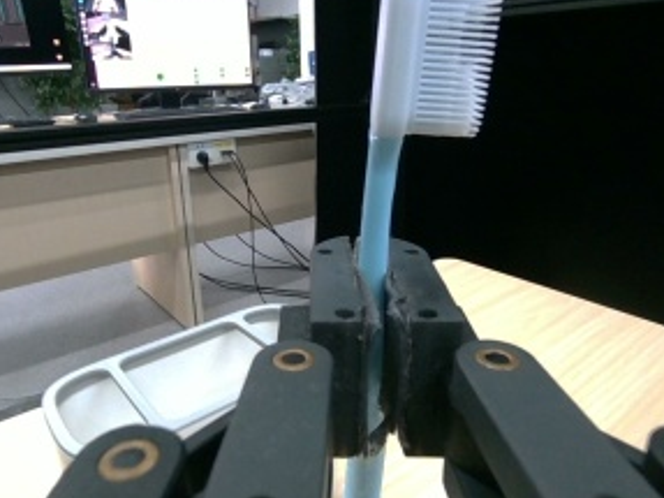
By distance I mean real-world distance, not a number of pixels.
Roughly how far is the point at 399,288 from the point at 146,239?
5.414 ft

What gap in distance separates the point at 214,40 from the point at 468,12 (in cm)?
198.5

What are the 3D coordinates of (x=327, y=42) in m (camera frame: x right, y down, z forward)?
(-0.013, -0.562, 1.362)

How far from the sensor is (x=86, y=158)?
1420 mm

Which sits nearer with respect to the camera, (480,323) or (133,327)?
(480,323)

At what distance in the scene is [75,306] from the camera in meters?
2.023

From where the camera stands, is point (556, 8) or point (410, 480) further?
point (556, 8)

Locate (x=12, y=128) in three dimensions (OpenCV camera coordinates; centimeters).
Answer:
(-57.8, -21.8, 89.2)

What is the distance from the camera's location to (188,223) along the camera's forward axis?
1.681 metres

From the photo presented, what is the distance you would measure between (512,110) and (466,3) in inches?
49.20

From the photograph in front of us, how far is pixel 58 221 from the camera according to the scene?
1429mm

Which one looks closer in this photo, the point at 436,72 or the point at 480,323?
the point at 436,72

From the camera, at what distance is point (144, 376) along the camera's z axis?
277mm

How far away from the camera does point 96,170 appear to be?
1.449m

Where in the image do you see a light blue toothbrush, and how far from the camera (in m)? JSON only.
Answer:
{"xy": [378, 209], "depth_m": 0.092}

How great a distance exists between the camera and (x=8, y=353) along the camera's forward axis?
1.711 meters

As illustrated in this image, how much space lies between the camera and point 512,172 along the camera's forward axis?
125.9 centimetres

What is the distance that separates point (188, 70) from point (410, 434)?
1.968 meters
